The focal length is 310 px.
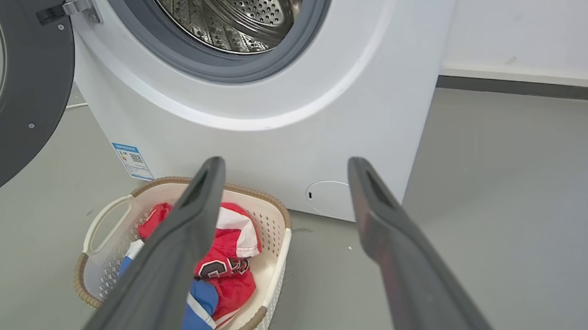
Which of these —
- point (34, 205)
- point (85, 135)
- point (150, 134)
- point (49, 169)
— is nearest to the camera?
point (150, 134)

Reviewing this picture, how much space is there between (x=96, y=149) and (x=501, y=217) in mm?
1040

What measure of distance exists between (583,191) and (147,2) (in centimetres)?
94.0

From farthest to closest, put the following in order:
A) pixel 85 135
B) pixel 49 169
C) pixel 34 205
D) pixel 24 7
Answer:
pixel 85 135
pixel 49 169
pixel 34 205
pixel 24 7

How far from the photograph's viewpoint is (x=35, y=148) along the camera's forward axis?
0.45m

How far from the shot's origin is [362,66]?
39.1cm

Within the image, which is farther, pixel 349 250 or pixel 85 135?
pixel 85 135

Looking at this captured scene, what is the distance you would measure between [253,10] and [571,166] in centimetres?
84.4

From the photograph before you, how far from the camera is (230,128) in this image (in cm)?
52.5

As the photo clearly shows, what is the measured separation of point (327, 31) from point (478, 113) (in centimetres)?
70.2

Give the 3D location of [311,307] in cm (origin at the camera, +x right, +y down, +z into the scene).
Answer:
(2.8, 24.3, 54.7)

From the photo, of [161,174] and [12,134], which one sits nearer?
[12,134]

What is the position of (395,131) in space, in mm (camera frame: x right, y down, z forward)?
(142, -49, 446)

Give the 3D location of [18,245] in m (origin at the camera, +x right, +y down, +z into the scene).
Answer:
(-0.612, 0.180, 0.660)

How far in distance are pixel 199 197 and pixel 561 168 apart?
91.6cm

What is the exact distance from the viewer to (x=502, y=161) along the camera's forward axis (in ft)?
2.50

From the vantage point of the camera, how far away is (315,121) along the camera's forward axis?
0.47 meters

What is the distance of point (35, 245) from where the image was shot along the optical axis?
2.161 feet

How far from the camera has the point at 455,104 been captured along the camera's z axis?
0.94 m

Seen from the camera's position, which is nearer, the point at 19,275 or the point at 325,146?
the point at 325,146

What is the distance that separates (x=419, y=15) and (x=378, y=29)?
0.157 feet

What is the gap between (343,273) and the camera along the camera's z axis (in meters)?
0.59

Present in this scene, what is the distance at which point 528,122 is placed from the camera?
2.812ft
